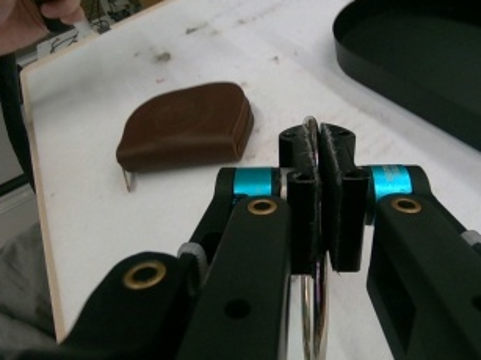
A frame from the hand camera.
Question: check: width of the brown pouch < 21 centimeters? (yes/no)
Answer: yes

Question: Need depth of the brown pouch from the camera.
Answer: 27.0 centimeters, roughly.

